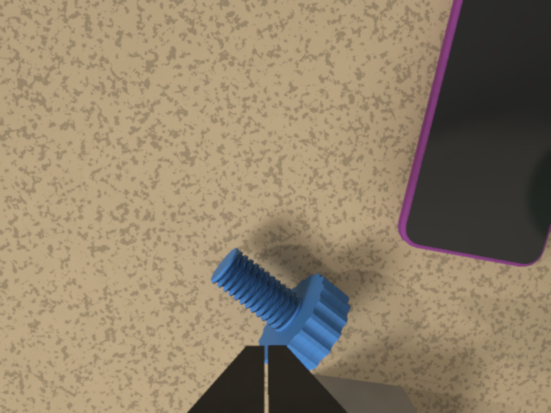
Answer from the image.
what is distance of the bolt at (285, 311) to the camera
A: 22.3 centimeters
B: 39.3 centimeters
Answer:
A
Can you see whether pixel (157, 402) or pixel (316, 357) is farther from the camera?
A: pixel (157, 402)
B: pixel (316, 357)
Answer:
A
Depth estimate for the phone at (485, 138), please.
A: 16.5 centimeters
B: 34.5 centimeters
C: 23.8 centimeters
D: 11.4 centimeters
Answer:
C
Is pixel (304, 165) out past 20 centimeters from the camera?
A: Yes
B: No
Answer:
A
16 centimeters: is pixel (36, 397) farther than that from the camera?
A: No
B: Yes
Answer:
B
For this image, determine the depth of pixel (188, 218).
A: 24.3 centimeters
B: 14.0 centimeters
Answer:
A
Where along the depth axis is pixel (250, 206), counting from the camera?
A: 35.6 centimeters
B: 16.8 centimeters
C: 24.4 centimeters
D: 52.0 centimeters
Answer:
C
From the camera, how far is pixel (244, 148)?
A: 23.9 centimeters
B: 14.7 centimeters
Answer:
A
